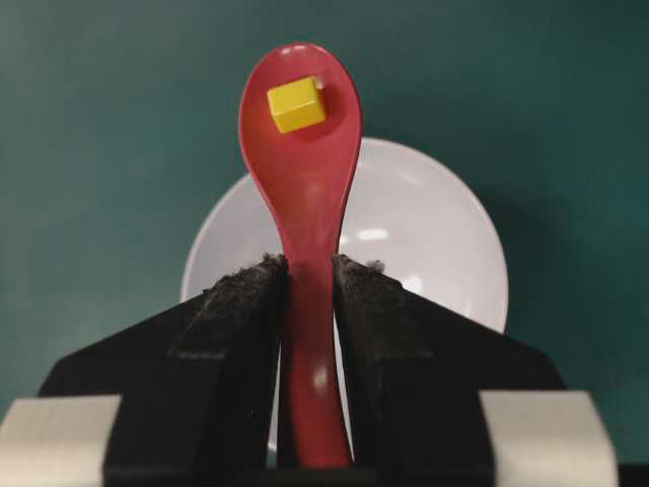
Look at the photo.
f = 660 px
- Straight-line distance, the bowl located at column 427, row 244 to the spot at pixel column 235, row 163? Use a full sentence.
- Measured point to point, the bowl located at column 427, row 244 and the spot at pixel column 235, row 163 are 141 millimetres apart.
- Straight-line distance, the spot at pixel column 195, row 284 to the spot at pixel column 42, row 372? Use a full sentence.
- Measured point to point, the spot at pixel column 195, row 284 and the spot at pixel column 42, row 372 are 144 millimetres apart.
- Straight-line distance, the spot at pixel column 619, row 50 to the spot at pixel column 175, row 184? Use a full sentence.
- Measured point to point, the spot at pixel column 619, row 50 and the spot at pixel column 175, row 184 are 284 millimetres apart.
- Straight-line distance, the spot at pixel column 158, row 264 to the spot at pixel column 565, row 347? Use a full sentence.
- Measured point to point, the spot at pixel column 158, row 264 and the spot at pixel column 565, row 347 are 243 millimetres apart.
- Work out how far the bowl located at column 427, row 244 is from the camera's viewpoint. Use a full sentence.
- The camera is separated from the bowl located at column 427, row 244 by 356 millimetres.
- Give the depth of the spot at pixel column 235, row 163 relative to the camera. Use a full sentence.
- The estimated depth of the spot at pixel column 235, row 163 from the camera is 424 millimetres.
